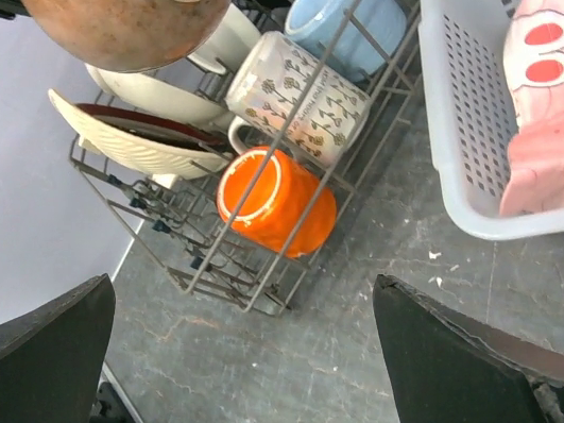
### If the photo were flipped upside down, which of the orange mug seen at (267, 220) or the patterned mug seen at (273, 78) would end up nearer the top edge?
The orange mug

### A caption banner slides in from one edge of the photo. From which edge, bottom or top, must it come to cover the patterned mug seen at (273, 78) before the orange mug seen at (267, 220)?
Top

